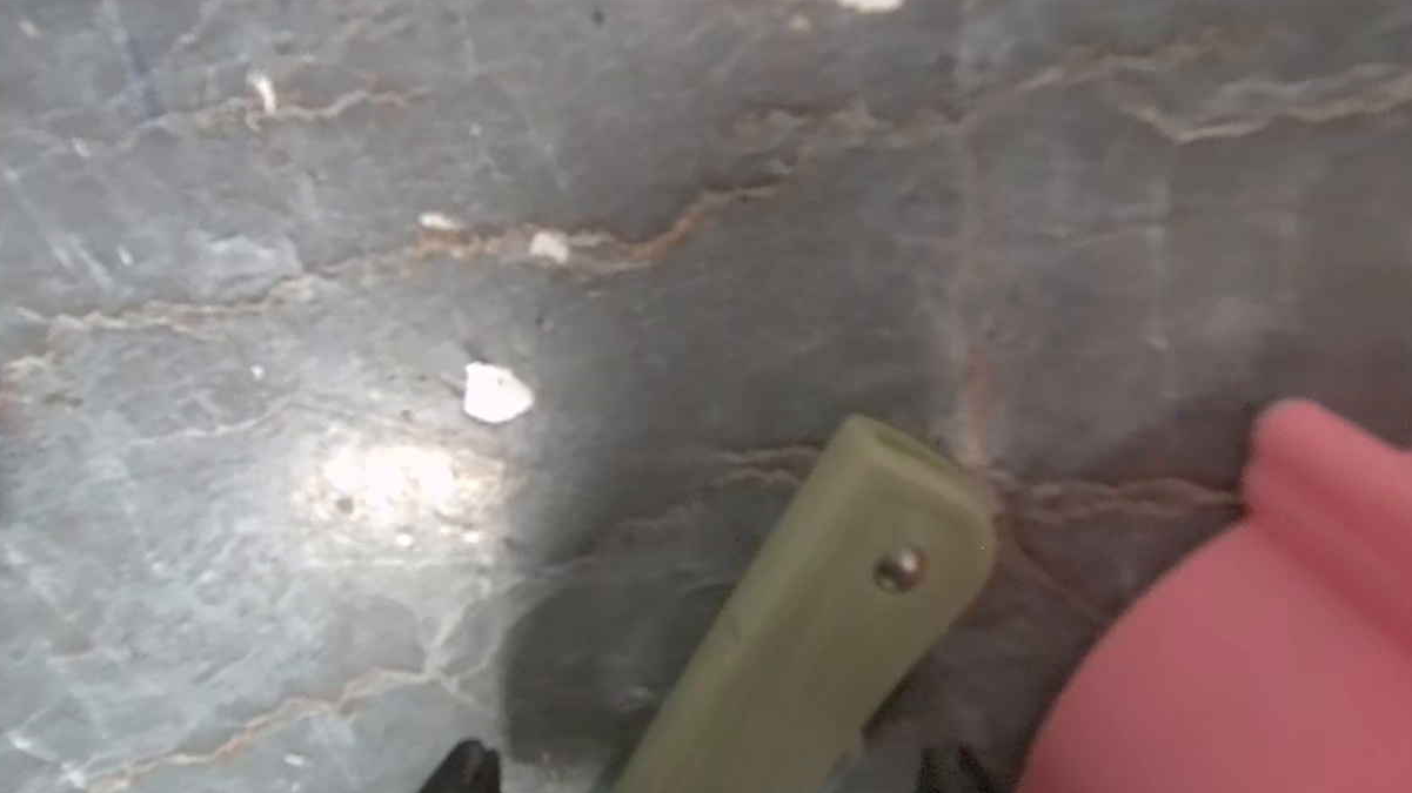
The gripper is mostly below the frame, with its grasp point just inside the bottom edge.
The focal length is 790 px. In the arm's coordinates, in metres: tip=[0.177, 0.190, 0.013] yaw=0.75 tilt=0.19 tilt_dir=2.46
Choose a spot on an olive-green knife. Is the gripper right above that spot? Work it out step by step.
Olive-green knife: at (805, 657)
Where the gripper would land: (723, 778)
Gap right in the image: about 0.009 m
Gap up in the image: about 0.019 m
Image right, in the arm's axes = (cos(yaw), sin(yaw)) = (cos(0.75), sin(0.75)) = (0.732, 0.682)
Image up, in the arm's axes = (-sin(yaw), cos(yaw)) = (-0.682, 0.732)
Move = gap right * image right + gap up * image up = 0.009 * (0.732, 0.682) + 0.019 * (-0.682, 0.732) = (-0.006, 0.020) m
New position = tip + move = (0.177, 0.190) + (-0.006, 0.020) = (0.171, 0.210) m
Distance to move = sqrt((-0.006)^2 + 0.020^2) = 0.021 m
Lined up (within 0.02 m)? 0.021 >= 0.02, so no
